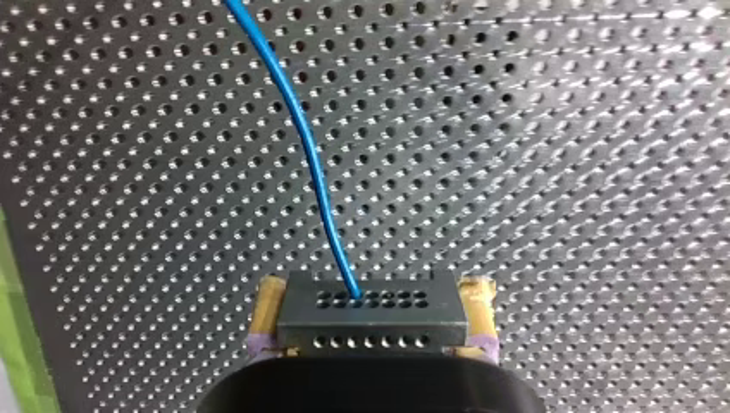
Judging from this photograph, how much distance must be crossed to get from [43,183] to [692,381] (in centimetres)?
55.8

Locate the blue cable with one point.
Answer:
(312, 150)

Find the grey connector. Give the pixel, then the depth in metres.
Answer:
(371, 314), 0.112 metres

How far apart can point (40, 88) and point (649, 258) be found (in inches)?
18.42

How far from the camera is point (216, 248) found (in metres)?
0.420

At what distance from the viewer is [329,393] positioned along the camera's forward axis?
77 millimetres

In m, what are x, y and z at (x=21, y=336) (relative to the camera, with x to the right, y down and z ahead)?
(-0.315, 0.105, 0.473)

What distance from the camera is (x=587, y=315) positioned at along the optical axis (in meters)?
0.428

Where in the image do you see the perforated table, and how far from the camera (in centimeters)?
[560,172], 37.5 centimeters

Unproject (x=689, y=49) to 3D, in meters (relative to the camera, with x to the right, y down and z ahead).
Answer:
(0.207, -0.111, 0.333)

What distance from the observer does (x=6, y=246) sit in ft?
1.418

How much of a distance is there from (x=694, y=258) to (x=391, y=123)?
0.254m

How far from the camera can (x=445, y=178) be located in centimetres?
38.2

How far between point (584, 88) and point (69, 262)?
16.57 inches

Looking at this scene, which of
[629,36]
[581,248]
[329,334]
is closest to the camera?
[329,334]

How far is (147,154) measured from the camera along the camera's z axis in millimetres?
388

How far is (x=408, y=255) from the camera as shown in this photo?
0.411 m

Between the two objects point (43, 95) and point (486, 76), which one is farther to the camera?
point (43, 95)

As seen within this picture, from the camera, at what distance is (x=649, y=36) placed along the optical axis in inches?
13.06

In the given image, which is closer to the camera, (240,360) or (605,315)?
(605,315)
